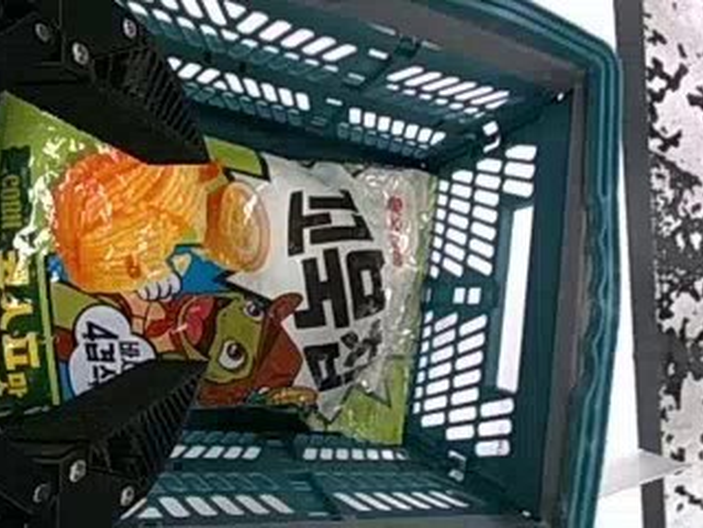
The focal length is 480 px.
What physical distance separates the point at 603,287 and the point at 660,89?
1.68 metres

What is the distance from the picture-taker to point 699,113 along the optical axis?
1.54 metres

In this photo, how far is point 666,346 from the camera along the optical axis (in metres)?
1.44

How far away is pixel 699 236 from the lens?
1512 mm

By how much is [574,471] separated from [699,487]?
175.0 centimetres

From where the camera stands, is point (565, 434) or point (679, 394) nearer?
point (565, 434)

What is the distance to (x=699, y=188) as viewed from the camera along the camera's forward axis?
152.3cm

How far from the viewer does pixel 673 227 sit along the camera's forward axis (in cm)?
147.2

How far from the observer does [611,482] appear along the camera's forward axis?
0.35 m

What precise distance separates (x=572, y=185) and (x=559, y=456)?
11.2 centimetres

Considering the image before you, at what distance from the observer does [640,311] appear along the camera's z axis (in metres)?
1.41

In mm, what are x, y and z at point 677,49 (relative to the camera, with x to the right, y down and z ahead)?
(1078, -709, 1521)

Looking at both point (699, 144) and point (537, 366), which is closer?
point (537, 366)

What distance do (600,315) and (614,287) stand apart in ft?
0.05

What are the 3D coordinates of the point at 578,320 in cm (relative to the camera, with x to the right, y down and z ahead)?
(9.1, 2.2, 18.7)

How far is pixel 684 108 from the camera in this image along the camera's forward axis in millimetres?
1518

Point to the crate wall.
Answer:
[473,273]

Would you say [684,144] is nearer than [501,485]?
No
